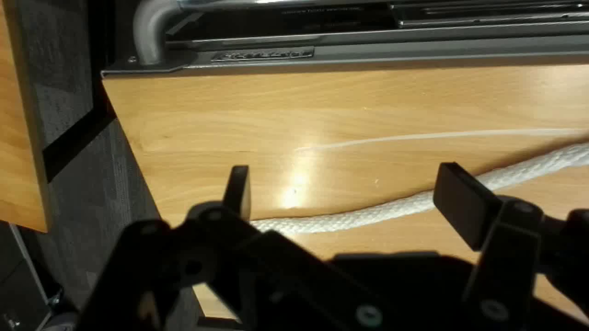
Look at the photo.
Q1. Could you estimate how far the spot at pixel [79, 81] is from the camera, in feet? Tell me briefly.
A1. Roughly 4.2 feet.

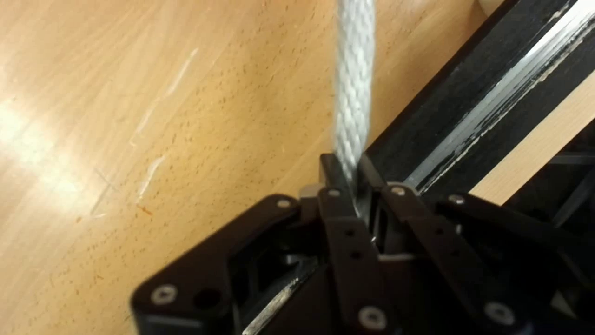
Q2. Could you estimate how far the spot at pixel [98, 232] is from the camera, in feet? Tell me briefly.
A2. Roughly 0.8 feet.

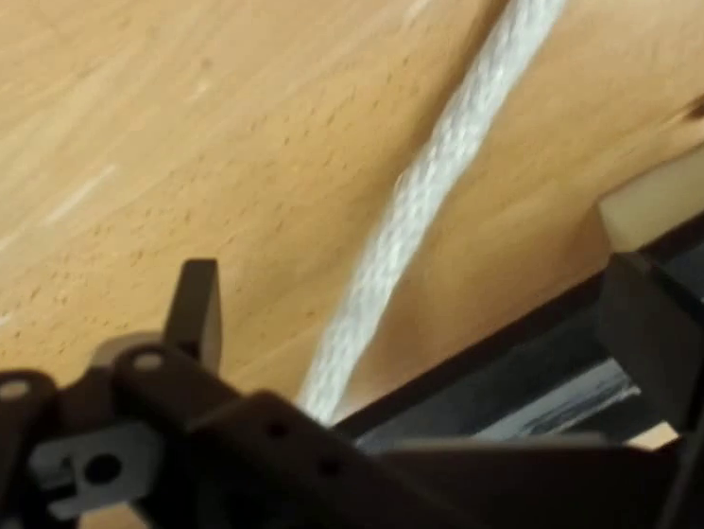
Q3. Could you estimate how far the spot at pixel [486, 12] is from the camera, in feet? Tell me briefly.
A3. Roughly 0.8 feet.

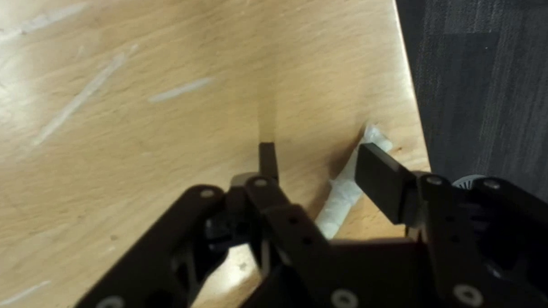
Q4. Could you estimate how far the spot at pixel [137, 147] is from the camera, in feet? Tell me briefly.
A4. Roughly 0.5 feet.

